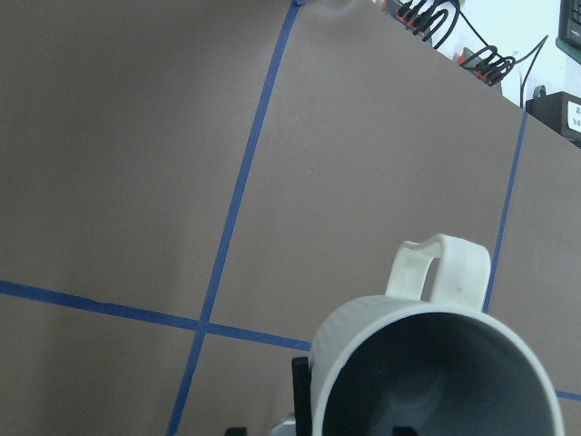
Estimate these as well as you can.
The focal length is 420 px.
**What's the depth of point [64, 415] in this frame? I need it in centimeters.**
34.7cm from the camera.

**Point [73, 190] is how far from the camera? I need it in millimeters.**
It's roughly 352mm from the lens.

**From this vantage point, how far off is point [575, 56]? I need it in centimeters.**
Somewhere near 88.2cm.

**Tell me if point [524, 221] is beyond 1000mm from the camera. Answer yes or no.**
no

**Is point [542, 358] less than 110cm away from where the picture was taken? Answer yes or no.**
yes

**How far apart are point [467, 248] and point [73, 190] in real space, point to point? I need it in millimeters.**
309mm or so.

